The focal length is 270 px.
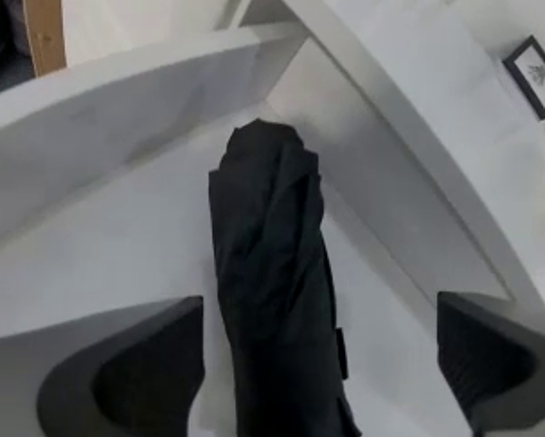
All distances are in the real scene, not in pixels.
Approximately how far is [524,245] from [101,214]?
24.0 centimetres

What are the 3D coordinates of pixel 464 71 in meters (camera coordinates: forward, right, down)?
(0.188, 0.178, -0.135)

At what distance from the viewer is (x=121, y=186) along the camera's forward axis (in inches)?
6.35

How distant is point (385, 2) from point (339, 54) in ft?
0.364

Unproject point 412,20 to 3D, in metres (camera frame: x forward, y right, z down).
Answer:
(0.165, 0.111, -0.162)

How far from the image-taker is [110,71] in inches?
3.83

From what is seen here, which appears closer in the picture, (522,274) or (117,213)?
(522,274)

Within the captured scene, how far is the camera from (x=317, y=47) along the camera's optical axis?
0.557 feet

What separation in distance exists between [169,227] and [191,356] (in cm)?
8.4

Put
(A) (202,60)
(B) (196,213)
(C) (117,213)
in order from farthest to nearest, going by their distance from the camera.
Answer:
(B) (196,213) → (C) (117,213) → (A) (202,60)

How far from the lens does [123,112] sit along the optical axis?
4.73 inches

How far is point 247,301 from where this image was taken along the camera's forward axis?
5.09 inches

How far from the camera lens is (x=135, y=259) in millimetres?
154

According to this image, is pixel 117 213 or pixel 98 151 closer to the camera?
pixel 98 151

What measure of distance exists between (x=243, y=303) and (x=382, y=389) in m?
0.145

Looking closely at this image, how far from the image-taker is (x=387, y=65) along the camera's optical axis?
0.329 feet

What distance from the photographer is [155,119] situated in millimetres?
146

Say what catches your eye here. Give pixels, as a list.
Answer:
- umbrella (279, 326)
